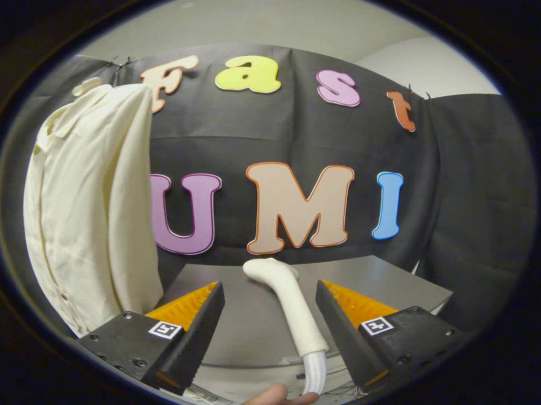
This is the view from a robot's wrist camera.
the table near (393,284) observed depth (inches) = 11.4
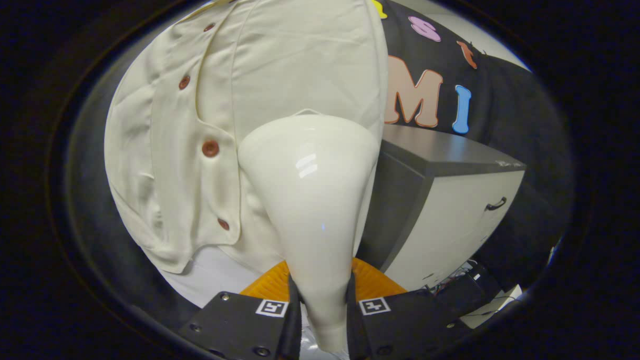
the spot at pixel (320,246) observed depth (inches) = 3.6
